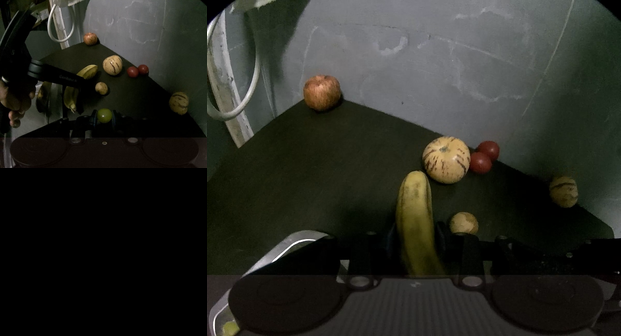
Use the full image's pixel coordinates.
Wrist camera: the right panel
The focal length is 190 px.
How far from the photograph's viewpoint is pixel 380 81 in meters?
0.267

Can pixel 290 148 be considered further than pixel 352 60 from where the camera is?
No

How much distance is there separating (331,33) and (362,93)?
4.96 inches

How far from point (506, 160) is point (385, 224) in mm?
208

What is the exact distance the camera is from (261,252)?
0.446 feet

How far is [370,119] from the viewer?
0.288 meters

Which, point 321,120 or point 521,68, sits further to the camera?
point 321,120

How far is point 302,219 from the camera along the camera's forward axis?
0.558 feet

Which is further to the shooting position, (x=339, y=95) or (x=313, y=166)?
(x=339, y=95)

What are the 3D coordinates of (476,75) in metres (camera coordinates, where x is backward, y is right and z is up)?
(-0.209, 0.074, 0.130)

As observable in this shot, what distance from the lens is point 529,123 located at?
0.220 m

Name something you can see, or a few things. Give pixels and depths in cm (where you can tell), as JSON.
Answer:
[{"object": "white looped cable", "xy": [245, 98]}, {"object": "grey plastered wall", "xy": [453, 64], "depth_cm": 21.0}, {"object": "black desk", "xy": [310, 176], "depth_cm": 20.3}]

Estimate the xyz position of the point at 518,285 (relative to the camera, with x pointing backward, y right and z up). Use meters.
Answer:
(-0.051, 0.034, -0.036)

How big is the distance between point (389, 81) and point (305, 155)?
0.162 m

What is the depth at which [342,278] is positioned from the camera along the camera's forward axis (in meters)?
0.059

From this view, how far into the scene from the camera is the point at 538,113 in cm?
20.4

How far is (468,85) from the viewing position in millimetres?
222

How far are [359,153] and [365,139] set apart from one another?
28 mm
